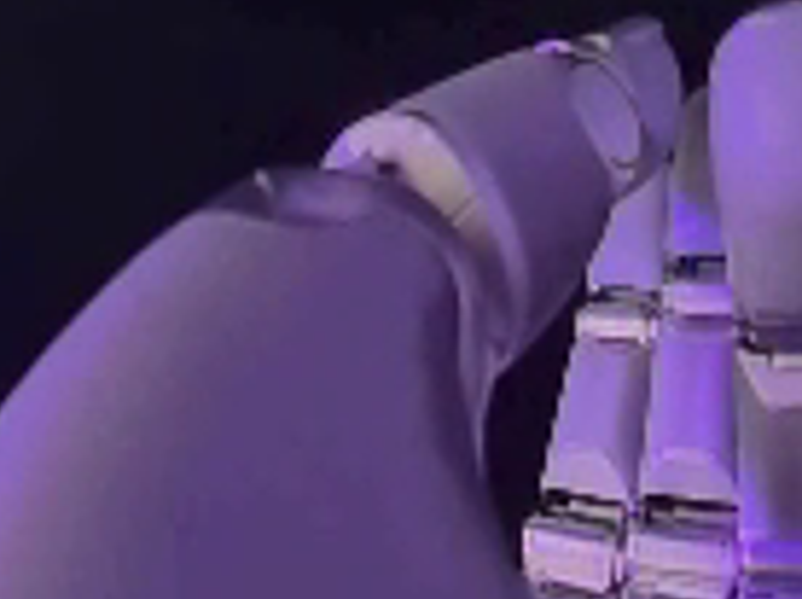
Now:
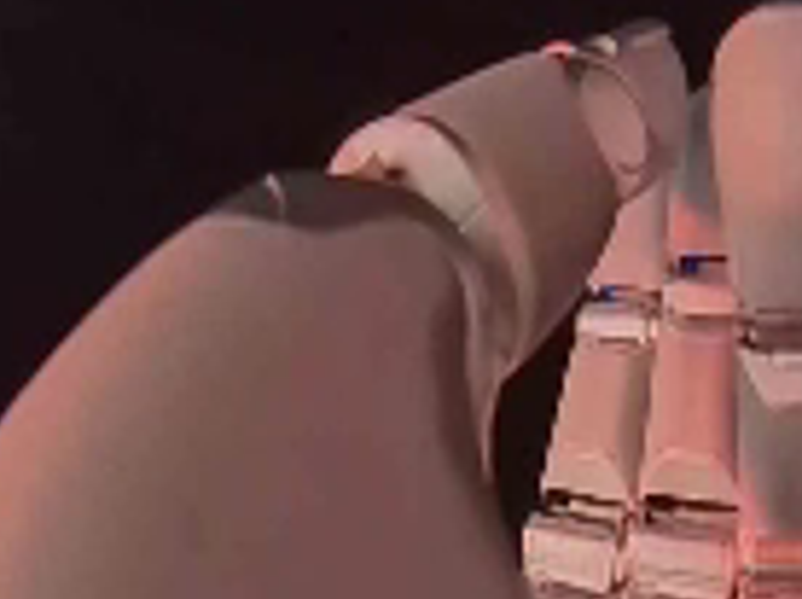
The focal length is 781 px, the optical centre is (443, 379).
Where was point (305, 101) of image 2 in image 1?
[305, 87]
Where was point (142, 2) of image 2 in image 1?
out of view
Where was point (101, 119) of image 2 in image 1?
[104, 98]
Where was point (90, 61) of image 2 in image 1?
[90, 42]
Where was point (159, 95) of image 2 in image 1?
[161, 72]
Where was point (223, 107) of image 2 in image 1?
[225, 80]
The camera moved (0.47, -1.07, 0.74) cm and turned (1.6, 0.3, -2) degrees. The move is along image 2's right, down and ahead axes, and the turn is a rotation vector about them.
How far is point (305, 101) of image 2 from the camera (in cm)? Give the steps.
Same point in image 1: (305, 87)
Lens distortion: too large to triangulate
Depth ≈ 73.0 cm
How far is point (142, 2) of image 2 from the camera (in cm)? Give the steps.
Same point in image 1: out of view, so can't triangulate
Depth ≈ 83.1 cm
